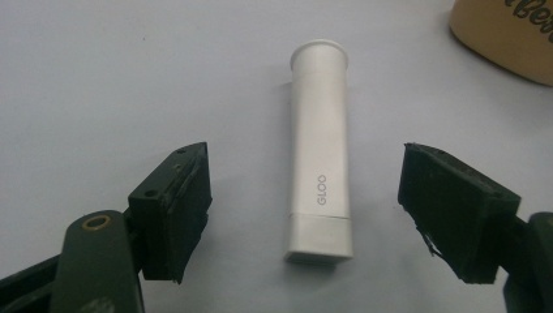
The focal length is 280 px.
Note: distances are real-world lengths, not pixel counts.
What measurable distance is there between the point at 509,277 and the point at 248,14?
170 millimetres

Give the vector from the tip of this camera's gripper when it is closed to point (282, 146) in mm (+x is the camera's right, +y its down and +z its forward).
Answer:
(-7, -6, 13)

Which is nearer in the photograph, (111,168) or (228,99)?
(111,168)

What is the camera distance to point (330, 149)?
0.10 m

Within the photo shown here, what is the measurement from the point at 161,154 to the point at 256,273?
62 millimetres

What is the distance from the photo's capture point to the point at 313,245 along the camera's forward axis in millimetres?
86

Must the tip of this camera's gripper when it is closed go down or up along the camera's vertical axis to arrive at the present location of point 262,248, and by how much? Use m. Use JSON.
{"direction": "down", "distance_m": 0.031}

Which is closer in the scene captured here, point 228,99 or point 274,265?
point 274,265

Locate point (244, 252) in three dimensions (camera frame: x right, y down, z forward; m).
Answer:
(-0.011, 0.034, 0.101)

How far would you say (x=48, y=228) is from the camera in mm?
99

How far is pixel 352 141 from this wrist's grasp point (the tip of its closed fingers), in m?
0.03

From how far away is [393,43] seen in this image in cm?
16.7

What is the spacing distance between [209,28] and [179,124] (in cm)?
6.9

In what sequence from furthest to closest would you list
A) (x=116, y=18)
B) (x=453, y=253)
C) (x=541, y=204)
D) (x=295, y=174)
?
(x=116, y=18)
(x=541, y=204)
(x=295, y=174)
(x=453, y=253)

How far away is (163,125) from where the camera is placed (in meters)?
0.12

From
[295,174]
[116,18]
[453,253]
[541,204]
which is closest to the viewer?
[453,253]

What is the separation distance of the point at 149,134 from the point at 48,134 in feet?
0.13

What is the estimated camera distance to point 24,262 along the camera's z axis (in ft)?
0.30

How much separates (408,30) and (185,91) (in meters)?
0.14

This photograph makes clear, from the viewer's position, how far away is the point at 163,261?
0.213 ft

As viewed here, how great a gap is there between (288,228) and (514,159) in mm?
117

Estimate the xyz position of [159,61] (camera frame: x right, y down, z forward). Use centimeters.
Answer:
(-6.0, -4.8, 14.4)

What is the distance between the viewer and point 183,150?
0.09 metres

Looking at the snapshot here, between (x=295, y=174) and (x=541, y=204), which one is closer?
(x=295, y=174)

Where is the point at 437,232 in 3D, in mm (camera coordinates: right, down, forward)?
(44, 21, 77)

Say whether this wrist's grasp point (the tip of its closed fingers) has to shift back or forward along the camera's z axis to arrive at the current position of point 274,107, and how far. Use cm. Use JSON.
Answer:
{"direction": "forward", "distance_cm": 2.4}

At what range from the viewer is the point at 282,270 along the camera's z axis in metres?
0.10
